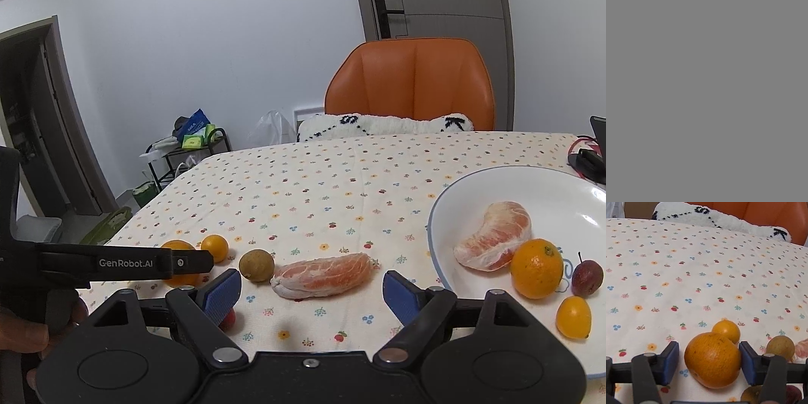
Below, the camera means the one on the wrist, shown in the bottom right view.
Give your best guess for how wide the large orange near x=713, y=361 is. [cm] ~4.1 cm
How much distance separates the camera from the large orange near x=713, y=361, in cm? ~12.8 cm
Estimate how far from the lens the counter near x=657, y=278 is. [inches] ~9.4 in
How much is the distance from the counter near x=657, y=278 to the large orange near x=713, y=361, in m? ~0.143 m
